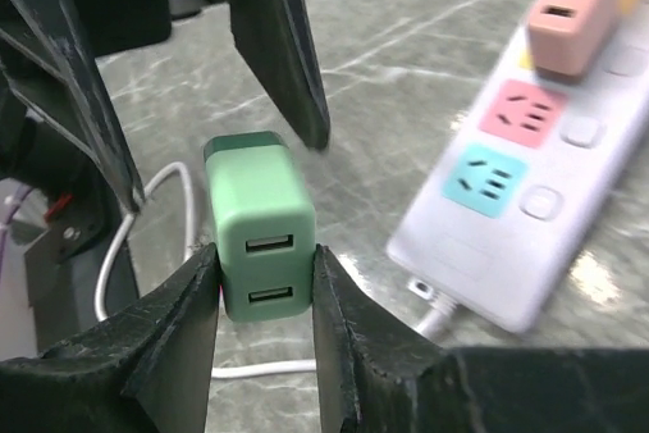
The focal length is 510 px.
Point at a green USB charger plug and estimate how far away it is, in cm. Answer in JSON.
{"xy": [261, 228], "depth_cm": 12.6}
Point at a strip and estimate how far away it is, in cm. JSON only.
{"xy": [543, 122], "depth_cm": 25.9}
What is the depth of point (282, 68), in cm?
15.3
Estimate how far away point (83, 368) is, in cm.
3.4
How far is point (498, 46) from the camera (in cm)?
32.2
